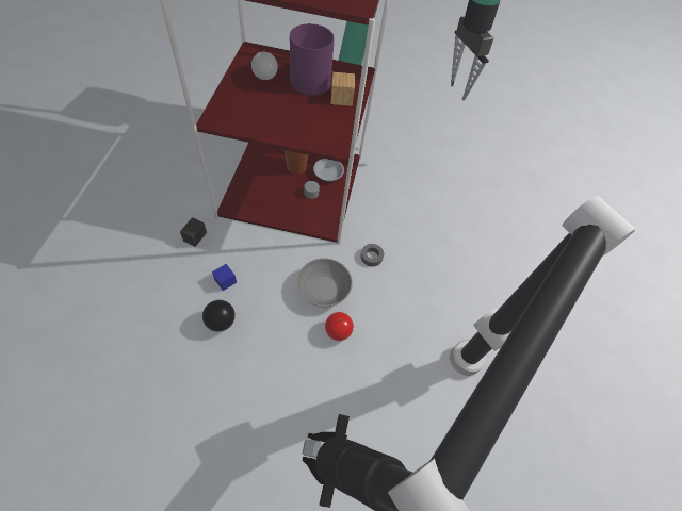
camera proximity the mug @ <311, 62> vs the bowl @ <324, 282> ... the mug
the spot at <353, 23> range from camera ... 38.5 inches
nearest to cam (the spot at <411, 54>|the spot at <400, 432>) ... the spot at <400, 432>
